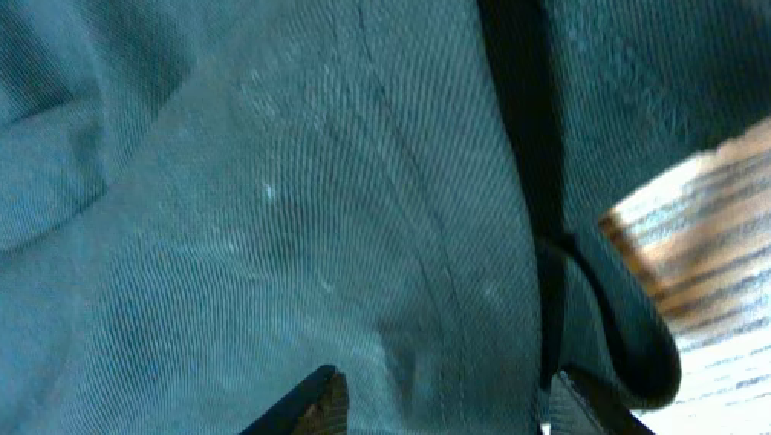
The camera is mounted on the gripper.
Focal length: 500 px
- how far is the hand from the black garment at 309,137 at the finger tips
A. 8.6cm
B. 3.8cm
C. 12.9cm
D. 5.7cm
- D
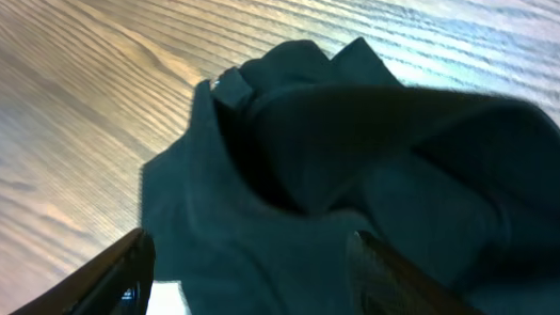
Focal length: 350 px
- how far is the hand from the black garment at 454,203 at the finger tips
A. 22.3cm
B. 13.7cm
- B
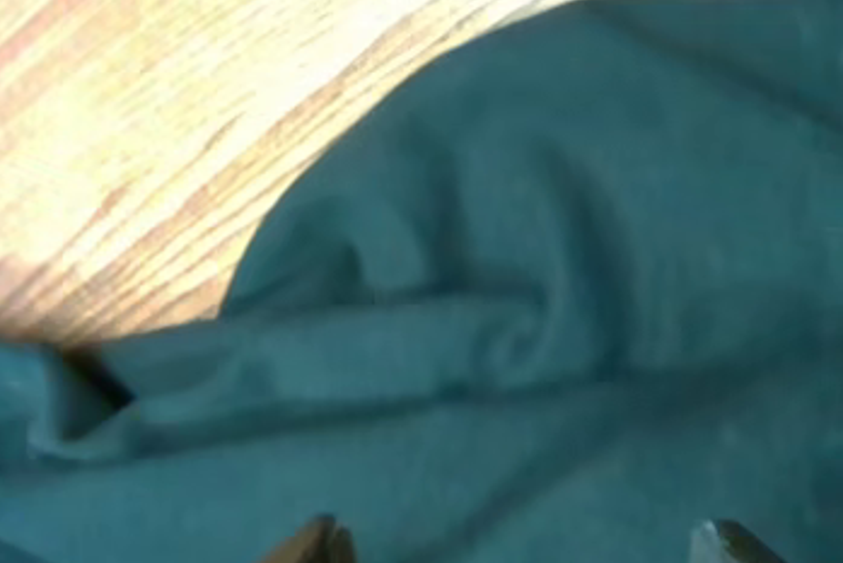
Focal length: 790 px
- how far is the hand from the cloth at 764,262 at the finger tips
A. 19.9cm
B. 11.3cm
- B
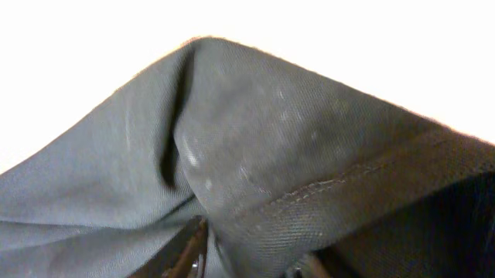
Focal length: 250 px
- how far is the hand from the grey garment at 233,133 at the finger tips
A. 4.5cm
B. 8.2cm
- A
